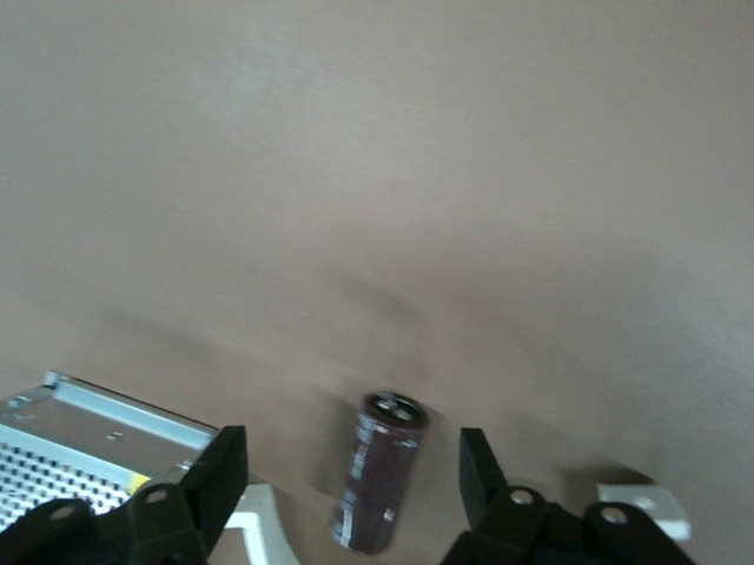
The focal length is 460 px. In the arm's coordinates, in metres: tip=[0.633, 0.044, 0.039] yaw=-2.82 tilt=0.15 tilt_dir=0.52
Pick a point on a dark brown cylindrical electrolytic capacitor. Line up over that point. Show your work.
Dark brown cylindrical electrolytic capacitor: pixel (391, 423)
Going straight down, the gripper lands at: (363, 433)
Error right in the picture ≈ 0.012 m
Error up in the picture ≈ 0.003 m
Picture right, in the arm's axes = (cos(yaw), sin(yaw)) = (cos(-2.82), sin(-2.82)) = (-0.949, -0.316)
Picture up, in the arm's axes = (-sin(yaw), cos(yaw)) = (0.316, -0.949)
Move = error right * picture right + error up * picture up = 0.012 * (-0.949, -0.316) + 0.003 * (0.316, -0.949) = (-0.010, -0.007) m
Target = tip + move = (0.633, 0.044) + (-0.010, -0.007) = (0.623, 0.037) m
Distance to move = sqrt((-0.010)^2 + (-0.007)^2) = 0.012 m
Lined up to begin with (within 0.02 m)? 0.012 < 0.02, so yes
